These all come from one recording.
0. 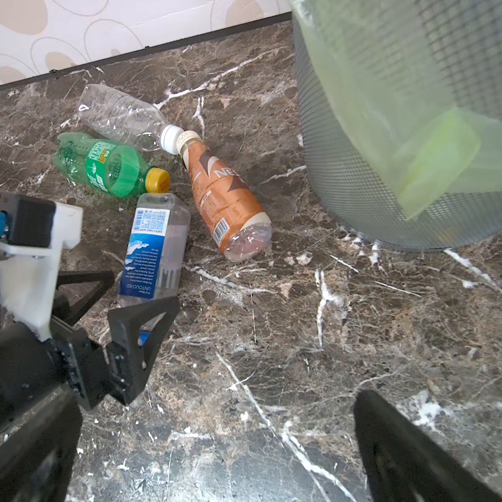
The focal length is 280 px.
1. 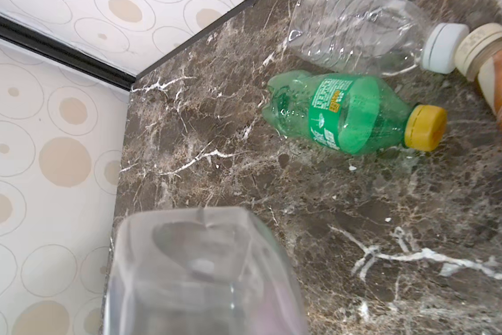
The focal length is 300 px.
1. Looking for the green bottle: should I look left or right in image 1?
right
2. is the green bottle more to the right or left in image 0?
left
